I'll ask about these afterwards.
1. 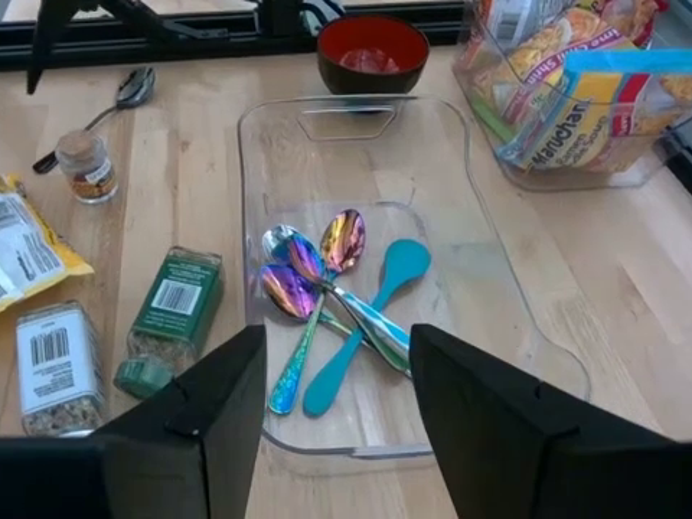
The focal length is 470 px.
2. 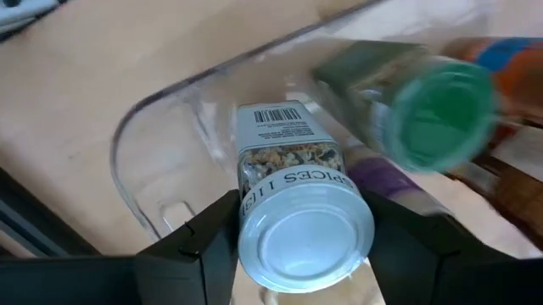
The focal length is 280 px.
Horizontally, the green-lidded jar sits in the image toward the right.
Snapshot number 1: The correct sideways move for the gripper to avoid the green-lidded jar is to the right.
